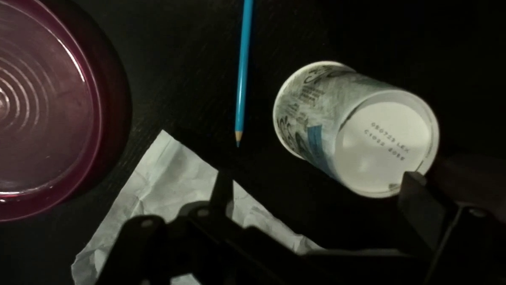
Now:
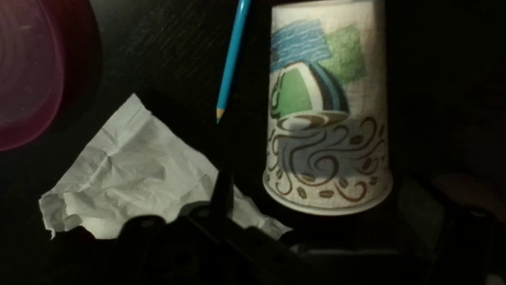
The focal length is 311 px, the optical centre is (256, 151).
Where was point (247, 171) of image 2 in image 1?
[273, 193]
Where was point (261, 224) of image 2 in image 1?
[296, 245]
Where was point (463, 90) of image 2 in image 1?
[438, 74]
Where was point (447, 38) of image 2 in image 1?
[409, 34]
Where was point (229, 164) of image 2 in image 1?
[254, 189]
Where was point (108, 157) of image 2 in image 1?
[140, 202]
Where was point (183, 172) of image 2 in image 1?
hidden
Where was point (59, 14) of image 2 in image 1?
[98, 70]
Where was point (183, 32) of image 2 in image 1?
[199, 71]
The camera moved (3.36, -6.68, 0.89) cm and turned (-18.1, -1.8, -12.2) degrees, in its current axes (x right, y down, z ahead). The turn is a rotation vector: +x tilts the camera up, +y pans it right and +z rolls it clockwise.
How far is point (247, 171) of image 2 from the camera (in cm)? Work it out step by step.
In image 1: (273, 193)
Lens distortion: small
With the camera's turn undone = (273, 193) rotated by (18.1, 1.8, 12.2) degrees = (284, 98)
Disparity in y = 98 − 171 = -73 px
Pixels from centre = 98 − 151 = -53 px
Depth = (focal length × move down − pixels from centre × move ahead) / disparity = (311 × (-6.68) − (-53) × 0.89) / (-73) = (-2077.48 − (-47.17)) / (-73) = -2030.31 / (-73) = 27.8 cm
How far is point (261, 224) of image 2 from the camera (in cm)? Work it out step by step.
In image 1: (296, 245)
Lens distortion: small
With the camera's turn undone = (296, 245) rotated by (18.1, 1.8, 12.2) degrees = (294, 152)
Disparity in y = 152 − 224 = -72 px
Pixels from centre = 152 − 151 = 1 px
Depth = (focal length × move down − pixels from centre × move ahead) / disparity = (311 × (-6.68) − 1 × 0.89) / (-72) = (-2077.48 − 0.89) / (-72) = -2078.37 / (-72) = 28.9 cm
